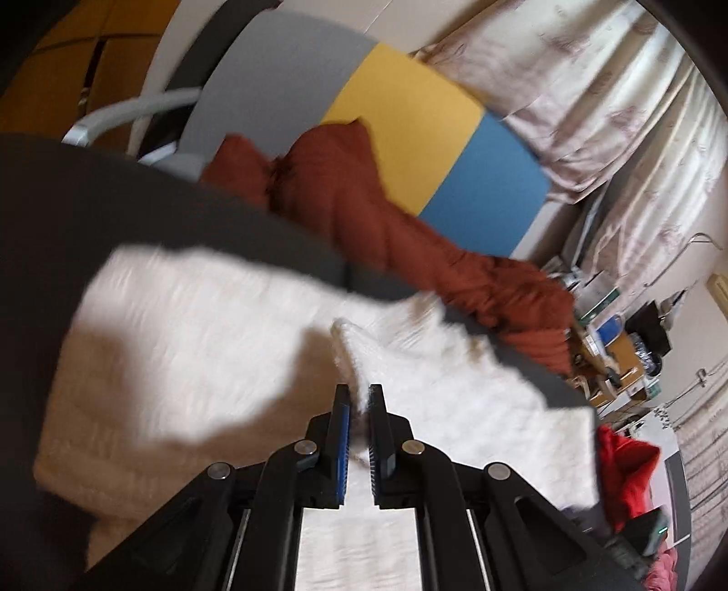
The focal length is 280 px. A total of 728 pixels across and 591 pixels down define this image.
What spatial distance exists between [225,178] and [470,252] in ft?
2.314

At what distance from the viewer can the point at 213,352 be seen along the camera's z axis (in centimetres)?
12.3

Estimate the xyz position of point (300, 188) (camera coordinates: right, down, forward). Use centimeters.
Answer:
(-9.7, -20.6, 41.8)

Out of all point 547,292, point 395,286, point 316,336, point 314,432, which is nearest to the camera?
point 314,432

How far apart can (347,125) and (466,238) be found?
1.679ft

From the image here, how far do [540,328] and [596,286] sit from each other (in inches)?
41.26

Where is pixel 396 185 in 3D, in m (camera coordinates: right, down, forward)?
(0.098, -0.349, 0.696)

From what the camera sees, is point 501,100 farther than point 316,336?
Yes

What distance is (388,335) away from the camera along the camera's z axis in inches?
8.30

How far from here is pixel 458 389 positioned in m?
0.224

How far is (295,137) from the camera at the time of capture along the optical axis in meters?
0.595

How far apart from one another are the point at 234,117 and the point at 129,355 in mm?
733

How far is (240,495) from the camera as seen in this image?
0.199 feet

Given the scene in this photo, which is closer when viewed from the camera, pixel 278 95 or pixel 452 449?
pixel 452 449

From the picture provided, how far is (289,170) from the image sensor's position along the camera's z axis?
0.431 m

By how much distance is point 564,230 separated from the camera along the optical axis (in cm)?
101.5

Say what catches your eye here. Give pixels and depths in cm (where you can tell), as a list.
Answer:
- white knit sweater (205,341): 12.2 cm
- cluttered desk (614,328)
- black leather-like table (68,205)
- red garment (628,464)
- rust-red quilted jacket (364,205): 45.0 cm

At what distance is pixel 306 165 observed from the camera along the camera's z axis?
424 millimetres
